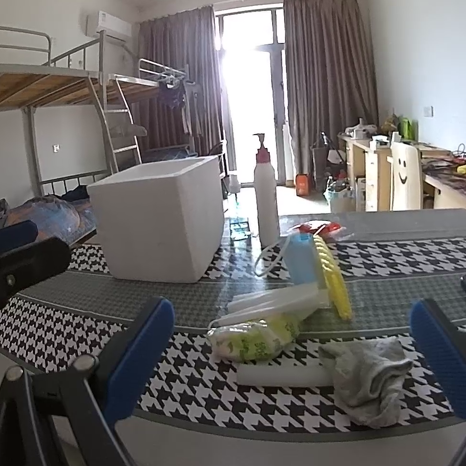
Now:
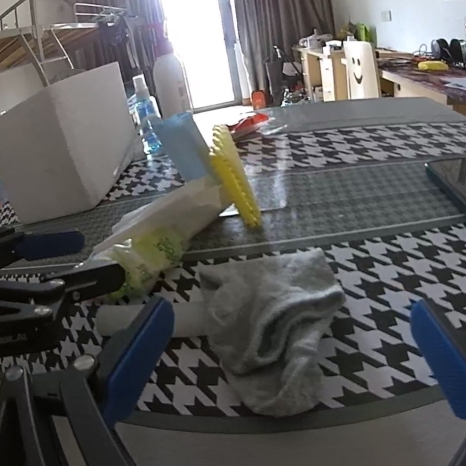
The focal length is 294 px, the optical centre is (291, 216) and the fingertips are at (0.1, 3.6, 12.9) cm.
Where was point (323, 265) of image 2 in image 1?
[398, 346]
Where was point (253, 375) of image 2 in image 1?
[363, 405]
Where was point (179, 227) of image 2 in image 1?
[298, 315]
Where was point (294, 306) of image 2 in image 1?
[386, 368]
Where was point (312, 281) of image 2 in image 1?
[393, 355]
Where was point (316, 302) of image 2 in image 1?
[397, 367]
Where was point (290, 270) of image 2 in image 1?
[378, 348]
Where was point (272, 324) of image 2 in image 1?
[375, 377]
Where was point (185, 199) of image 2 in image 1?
[311, 299]
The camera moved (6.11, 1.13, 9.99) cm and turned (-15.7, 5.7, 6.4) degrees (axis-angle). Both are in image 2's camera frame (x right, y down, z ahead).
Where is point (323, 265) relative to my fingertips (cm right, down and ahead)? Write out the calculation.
Same point in image 1: (398, 346)
Lens distortion: too large to triangulate
Depth by eye: about 15.5 cm
Right of the camera = (x - centre x) * depth / focal length = (323 - 291) * 15.5 / 294 = 1.7 cm
Down from the camera = (y - centre y) * depth / focal length = (265 - 216) * 15.5 / 294 = 2.6 cm
Offset = (right, down, depth) - fingertips = (1.7, 2.6, 15.5) - (0.1, 3.6, 12.9) = (1.6, -1.0, 2.6) cm
Is that point where the fingertips would close? no
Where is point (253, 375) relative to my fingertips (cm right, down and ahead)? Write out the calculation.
Same point in image 1: (363, 405)
Lens distortion: too large to triangulate
Depth by eye: about 11.3 cm
Right of the camera: about -1.6 cm
Down from the camera: about 6.9 cm
Offset = (right, down, depth) - fingertips = (-1.6, 6.9, 11.3) - (0.1, 3.6, 12.9) = (-1.7, 3.3, -1.6) cm
Is that point where the fingertips would close? no
